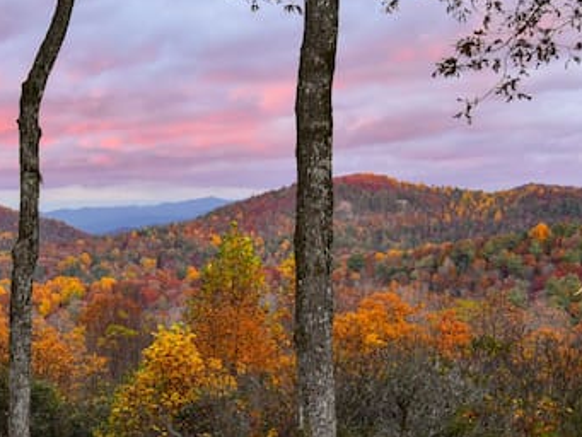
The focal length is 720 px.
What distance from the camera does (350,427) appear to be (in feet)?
33.5

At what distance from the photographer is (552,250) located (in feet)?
165

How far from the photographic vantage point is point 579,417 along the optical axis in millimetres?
8686

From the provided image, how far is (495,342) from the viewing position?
14.5m

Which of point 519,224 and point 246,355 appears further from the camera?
point 519,224

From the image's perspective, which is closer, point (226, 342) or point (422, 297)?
point (226, 342)

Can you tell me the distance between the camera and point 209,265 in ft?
132

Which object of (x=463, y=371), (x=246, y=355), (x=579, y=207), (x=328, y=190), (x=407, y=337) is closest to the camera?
(x=328, y=190)

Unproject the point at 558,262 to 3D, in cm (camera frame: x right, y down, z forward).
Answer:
(1555, 268, 4621)

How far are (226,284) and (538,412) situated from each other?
29908mm

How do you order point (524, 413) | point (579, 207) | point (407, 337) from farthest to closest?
point (579, 207) → point (407, 337) → point (524, 413)

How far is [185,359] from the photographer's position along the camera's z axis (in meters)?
23.6

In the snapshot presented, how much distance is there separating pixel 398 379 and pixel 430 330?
20.6 meters

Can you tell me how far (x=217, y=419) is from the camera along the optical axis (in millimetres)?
11867

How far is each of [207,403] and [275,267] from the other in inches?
2264

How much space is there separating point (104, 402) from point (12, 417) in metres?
9.88

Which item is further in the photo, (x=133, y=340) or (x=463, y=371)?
(x=133, y=340)

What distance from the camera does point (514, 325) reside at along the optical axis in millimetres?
20421

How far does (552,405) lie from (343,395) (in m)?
2.79

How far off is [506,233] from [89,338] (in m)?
36.0

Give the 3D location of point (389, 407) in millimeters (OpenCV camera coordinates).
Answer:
(1389, 2733, 10728)

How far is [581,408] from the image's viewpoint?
9.72 meters

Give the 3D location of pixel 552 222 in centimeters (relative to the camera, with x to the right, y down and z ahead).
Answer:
(2054, 48, 6273)
